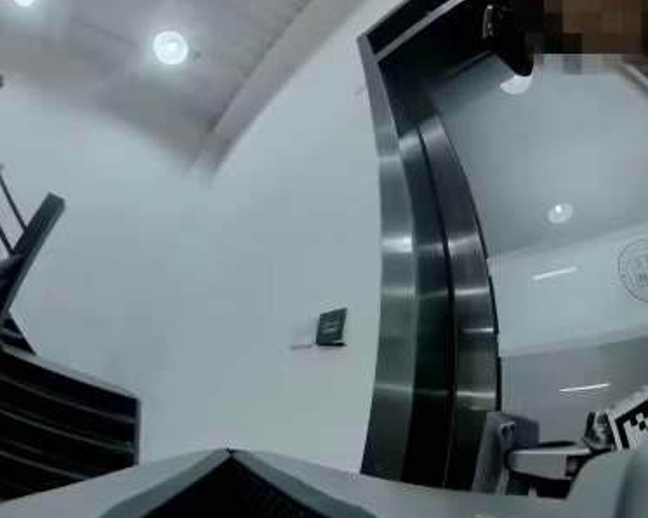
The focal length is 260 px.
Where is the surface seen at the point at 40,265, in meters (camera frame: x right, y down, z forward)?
(-3.133, -0.080, 1.870)

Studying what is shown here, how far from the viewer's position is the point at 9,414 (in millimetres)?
571

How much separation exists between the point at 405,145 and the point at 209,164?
3.94m

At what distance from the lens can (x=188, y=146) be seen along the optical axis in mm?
3945

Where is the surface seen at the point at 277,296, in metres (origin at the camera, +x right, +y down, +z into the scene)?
(-0.162, 0.131, 0.919)

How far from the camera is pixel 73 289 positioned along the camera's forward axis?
2114mm

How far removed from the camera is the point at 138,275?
275.7cm

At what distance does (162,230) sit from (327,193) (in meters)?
3.09

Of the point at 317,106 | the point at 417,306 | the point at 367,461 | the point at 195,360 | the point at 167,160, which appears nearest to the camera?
the point at 367,461

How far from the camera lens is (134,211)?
2.96m

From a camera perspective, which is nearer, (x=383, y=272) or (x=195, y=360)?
(x=383, y=272)

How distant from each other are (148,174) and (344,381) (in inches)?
159.49

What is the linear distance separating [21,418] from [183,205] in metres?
3.40

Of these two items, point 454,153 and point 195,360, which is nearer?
point 454,153

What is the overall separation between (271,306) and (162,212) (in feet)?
10.65

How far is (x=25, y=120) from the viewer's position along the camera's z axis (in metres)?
1.93

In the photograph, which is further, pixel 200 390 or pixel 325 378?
pixel 200 390

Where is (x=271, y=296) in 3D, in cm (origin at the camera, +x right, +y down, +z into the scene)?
(-18.7, 13.5, 94.6)

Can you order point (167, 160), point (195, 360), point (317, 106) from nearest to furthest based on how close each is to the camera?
point (195, 360) → point (317, 106) → point (167, 160)

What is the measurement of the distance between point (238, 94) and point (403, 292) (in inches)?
170.10

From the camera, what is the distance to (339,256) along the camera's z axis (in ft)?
2.58

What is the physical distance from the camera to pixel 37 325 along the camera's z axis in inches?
66.08

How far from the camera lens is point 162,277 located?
9.844 ft
